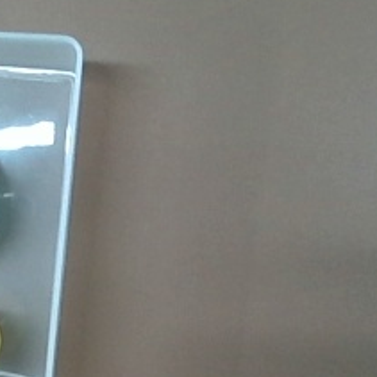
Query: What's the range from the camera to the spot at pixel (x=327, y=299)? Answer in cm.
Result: Maybe 62.9 centimeters.
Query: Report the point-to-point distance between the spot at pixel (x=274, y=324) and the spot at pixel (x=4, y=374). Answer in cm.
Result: That's roughly 24.9 centimeters.
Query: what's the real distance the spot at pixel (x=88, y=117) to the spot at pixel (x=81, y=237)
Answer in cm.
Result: They're about 10.6 centimeters apart.
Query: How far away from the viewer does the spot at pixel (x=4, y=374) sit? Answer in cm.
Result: About 61.2 centimeters from the camera.
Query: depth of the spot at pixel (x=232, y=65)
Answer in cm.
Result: Roughly 62.4 centimeters.
